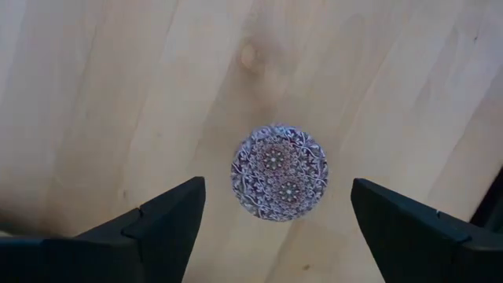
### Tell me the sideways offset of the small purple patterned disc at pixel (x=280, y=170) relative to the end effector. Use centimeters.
right 0.6

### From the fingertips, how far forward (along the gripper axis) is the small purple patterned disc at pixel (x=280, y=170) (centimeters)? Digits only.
5.0

